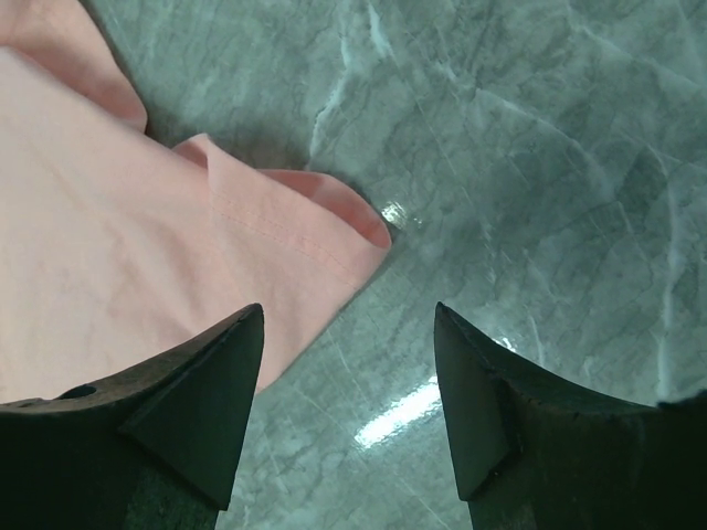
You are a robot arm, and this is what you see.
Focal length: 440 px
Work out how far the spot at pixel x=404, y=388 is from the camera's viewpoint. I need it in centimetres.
20.9 centimetres
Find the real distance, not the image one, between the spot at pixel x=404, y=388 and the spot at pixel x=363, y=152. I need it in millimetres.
112 millimetres
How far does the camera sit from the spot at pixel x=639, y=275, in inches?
6.4 inches
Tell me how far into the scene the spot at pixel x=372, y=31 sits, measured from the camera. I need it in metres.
0.179 metres
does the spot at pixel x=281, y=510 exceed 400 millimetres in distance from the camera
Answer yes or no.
no
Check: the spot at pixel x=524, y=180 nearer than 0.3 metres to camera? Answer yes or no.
yes
